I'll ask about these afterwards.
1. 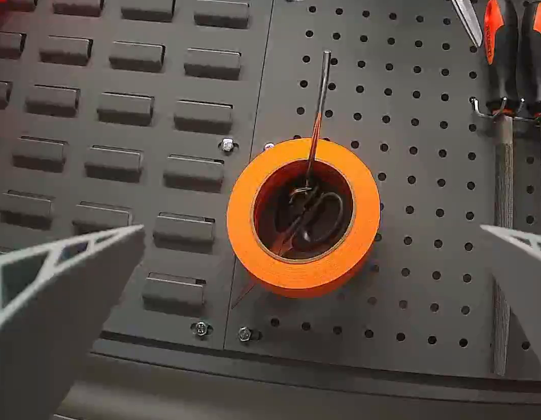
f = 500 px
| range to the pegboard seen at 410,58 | 424 mm. |
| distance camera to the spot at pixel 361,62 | 431 mm. |
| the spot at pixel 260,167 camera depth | 389 mm. |
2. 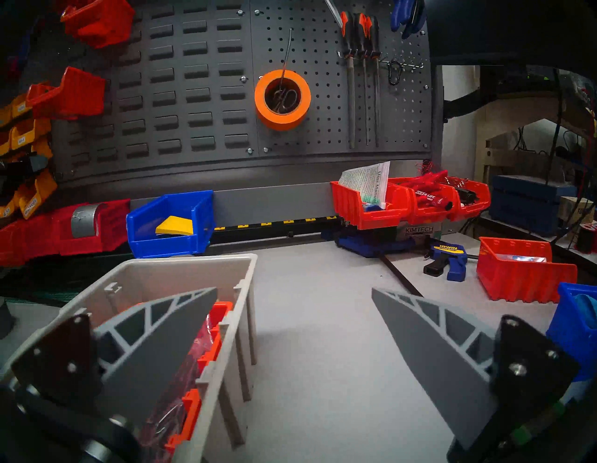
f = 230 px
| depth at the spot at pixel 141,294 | 236 mm. |
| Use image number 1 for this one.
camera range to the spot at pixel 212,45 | 445 mm. |
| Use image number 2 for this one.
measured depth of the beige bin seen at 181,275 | 231 mm. |
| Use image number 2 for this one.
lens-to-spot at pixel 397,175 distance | 622 mm. |
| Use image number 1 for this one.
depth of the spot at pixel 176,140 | 441 mm. |
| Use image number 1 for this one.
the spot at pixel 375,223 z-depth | 365 mm. |
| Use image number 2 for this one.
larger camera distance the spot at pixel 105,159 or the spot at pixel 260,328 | The spot at pixel 105,159. |
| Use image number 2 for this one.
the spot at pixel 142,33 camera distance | 380 mm. |
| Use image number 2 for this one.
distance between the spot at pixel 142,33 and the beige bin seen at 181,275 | 536 mm. |
